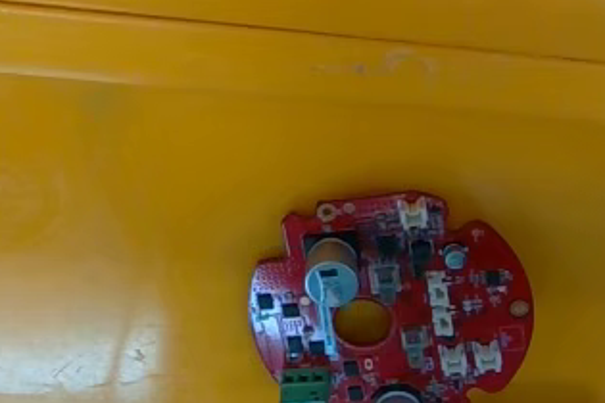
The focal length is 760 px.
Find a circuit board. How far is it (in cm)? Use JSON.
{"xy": [450, 311], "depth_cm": 24.1}
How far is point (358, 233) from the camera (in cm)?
23.8
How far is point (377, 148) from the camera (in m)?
0.24
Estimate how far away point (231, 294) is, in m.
0.25
